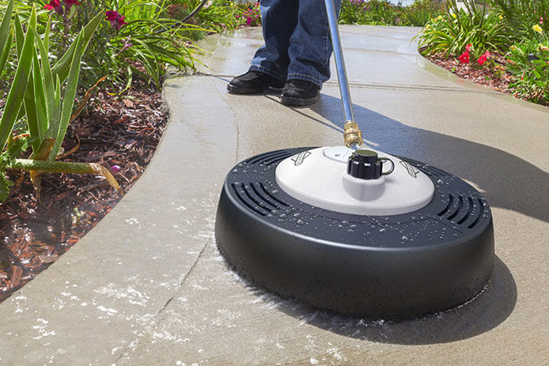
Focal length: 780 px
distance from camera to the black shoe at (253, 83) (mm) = 2604
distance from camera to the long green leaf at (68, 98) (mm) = 1759
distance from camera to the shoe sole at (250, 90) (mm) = 2594
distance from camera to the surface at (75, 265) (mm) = 1534
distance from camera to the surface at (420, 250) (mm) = 1416
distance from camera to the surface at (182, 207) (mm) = 1728
